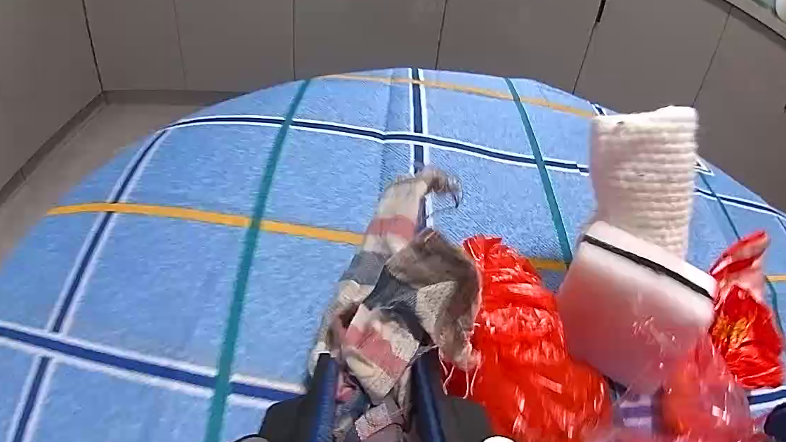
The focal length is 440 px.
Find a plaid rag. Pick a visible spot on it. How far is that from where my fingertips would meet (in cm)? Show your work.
Where the fingertips would meet: pixel (373, 374), depth ≈ 13.1 cm
Plaid rag: pixel (406, 294), depth ≈ 12.3 cm
Forward = object depth − fingertip depth = 12.3 − 13.1 = -0.8 cm
Right of the fingertips ≈ 0.9 cm
Down from the fingertips ≈ -2.5 cm
Distance = √(forward² + right² + down²) = √((-0.8)² + 0.9² + (-2.5)²) = 2.8 cm
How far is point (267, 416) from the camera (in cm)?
9.4
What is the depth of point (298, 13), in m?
1.105
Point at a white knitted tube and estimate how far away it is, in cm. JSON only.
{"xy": [644, 154], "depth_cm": 12.7}
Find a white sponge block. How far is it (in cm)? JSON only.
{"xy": [632, 303], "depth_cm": 13.0}
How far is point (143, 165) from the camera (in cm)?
21.2
